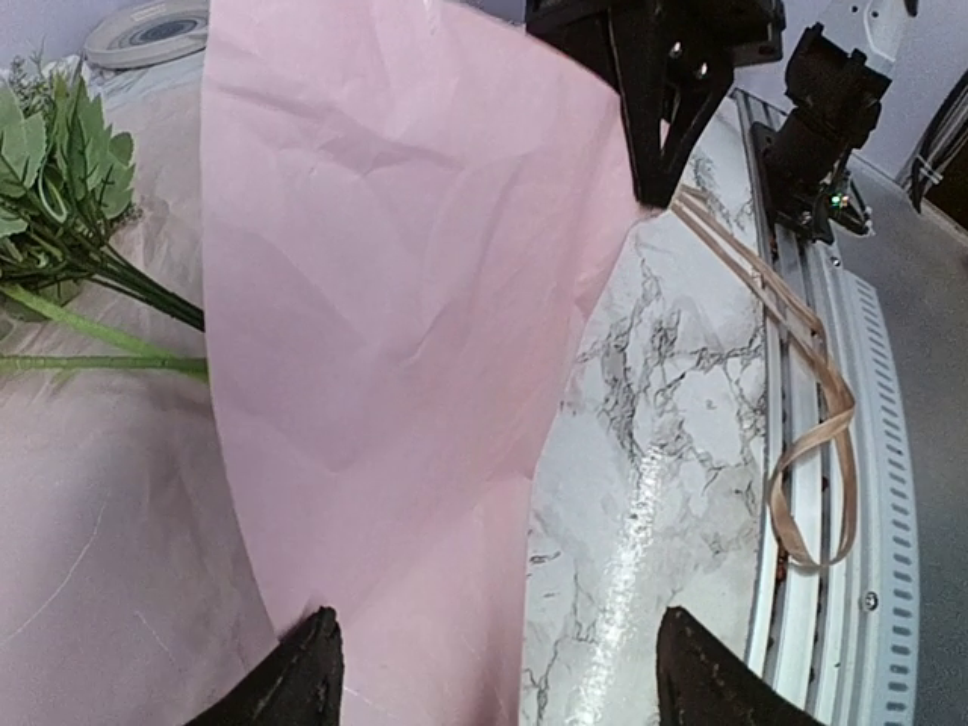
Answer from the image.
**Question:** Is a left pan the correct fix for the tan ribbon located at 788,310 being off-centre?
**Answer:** no

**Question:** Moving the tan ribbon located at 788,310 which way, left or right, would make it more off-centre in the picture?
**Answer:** right

